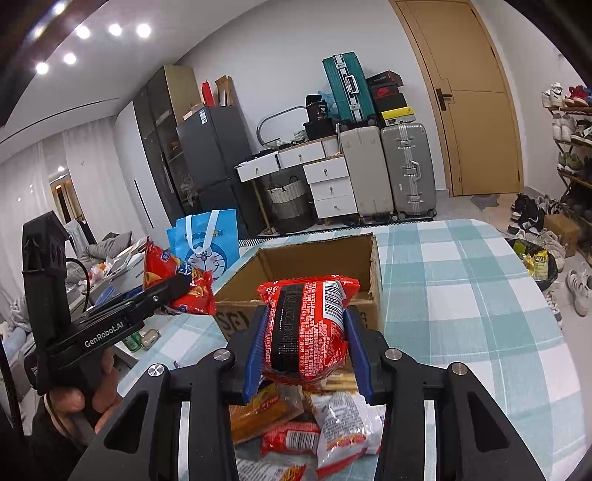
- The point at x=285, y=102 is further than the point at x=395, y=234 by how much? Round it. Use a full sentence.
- The extra depth of the point at x=285, y=102 over the point at x=395, y=234 is 1.9 m.
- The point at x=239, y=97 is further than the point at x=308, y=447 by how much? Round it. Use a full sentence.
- The extra depth of the point at x=239, y=97 over the point at x=308, y=447 is 2.4 m.
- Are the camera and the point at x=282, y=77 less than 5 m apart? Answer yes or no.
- yes
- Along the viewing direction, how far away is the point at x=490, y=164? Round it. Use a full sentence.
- By my estimate, the point at x=490, y=164 is 2.1 m from the camera.
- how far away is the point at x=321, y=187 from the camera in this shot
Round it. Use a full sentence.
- In camera coordinates, the point at x=321, y=187 has a depth of 2.5 m.
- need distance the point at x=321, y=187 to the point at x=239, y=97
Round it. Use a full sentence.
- The vector from the point at x=321, y=187 to the point at x=239, y=97 has a length of 1.8 m.
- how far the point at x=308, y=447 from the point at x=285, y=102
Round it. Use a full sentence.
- The direct distance between the point at x=308, y=447 and the point at x=285, y=102 works out to 3.2 m.
